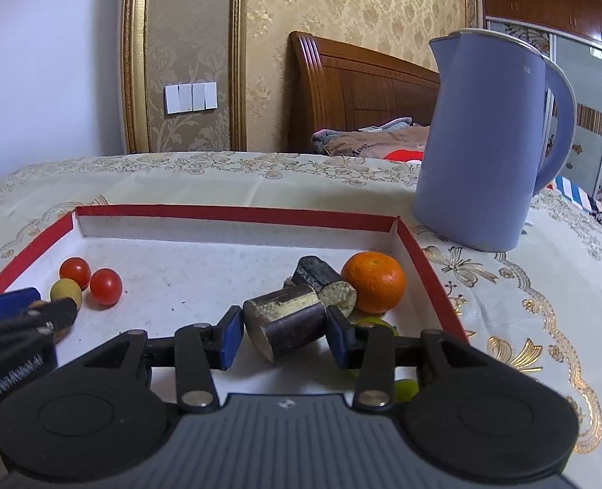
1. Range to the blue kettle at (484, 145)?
9.9in
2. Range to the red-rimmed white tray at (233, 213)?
10.0in
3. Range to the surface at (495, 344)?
6.8in
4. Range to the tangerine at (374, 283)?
7.2in
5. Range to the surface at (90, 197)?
14.0in
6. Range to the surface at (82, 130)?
27.6in
